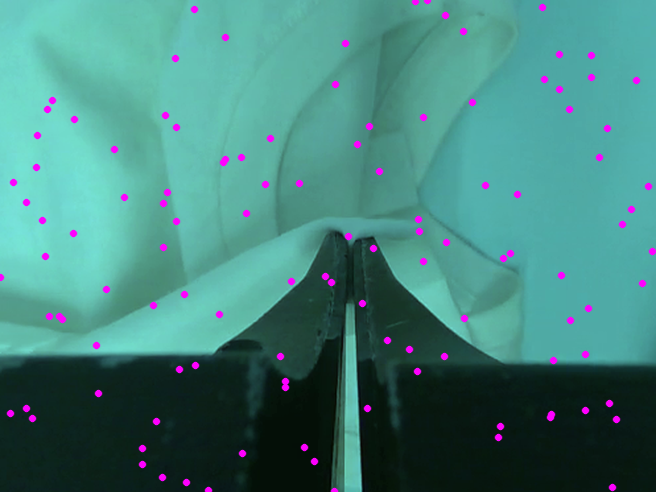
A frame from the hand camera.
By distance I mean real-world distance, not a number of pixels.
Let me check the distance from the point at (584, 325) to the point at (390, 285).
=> 17.0 cm.
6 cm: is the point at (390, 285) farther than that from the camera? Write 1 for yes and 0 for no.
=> 1
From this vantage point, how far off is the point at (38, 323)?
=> 21.1 cm.
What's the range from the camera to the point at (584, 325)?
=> 23.3 cm.
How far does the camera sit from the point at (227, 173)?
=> 18.6 cm.
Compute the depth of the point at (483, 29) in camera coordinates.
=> 18.9 cm.
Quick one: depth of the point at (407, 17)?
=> 18.0 cm.
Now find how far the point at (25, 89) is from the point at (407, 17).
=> 13.7 cm.
